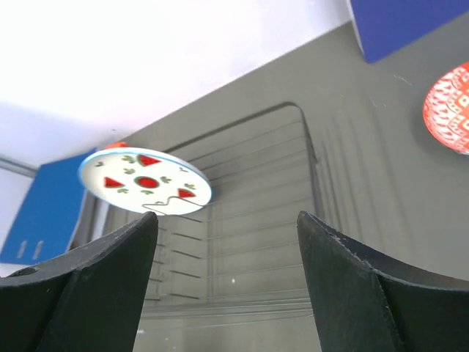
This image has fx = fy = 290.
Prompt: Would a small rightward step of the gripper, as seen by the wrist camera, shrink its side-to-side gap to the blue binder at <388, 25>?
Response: yes

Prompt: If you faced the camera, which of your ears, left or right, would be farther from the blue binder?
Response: right

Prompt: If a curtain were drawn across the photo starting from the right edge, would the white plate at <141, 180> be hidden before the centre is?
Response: no

